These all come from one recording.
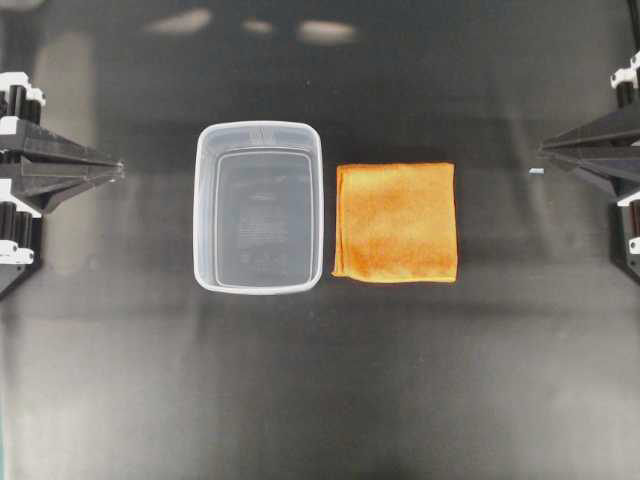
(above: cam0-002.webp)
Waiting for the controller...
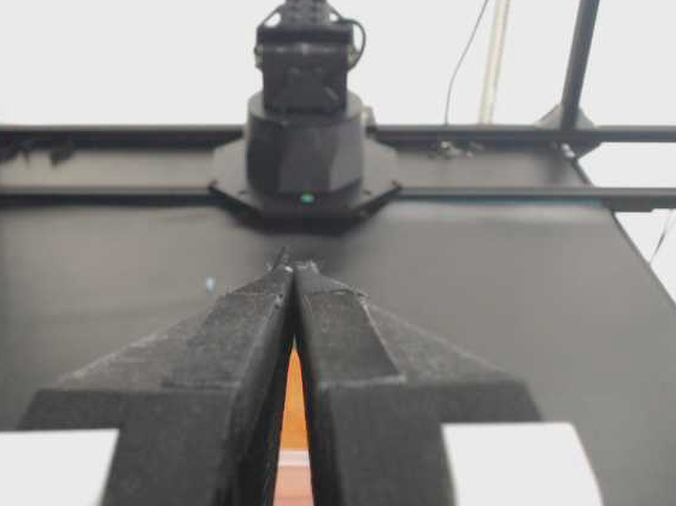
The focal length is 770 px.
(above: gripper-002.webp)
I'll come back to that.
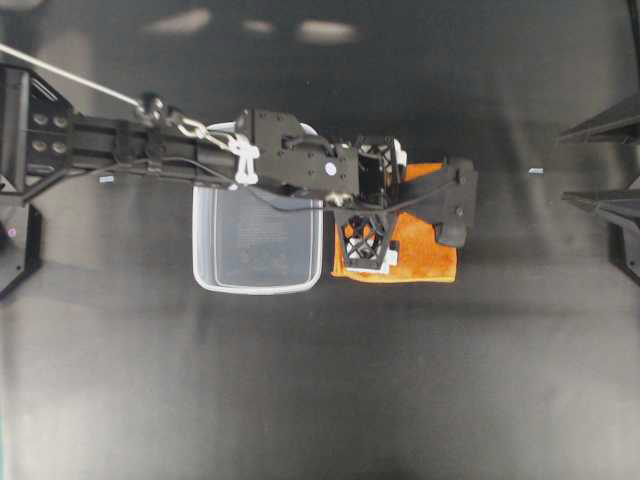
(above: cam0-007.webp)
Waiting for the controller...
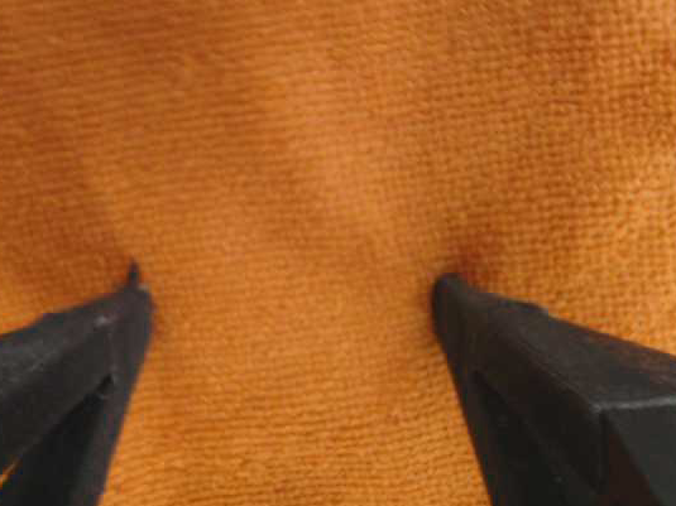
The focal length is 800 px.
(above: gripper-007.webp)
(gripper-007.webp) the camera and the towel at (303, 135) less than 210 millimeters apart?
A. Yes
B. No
A
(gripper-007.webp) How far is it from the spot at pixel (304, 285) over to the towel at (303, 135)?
29 millimeters.
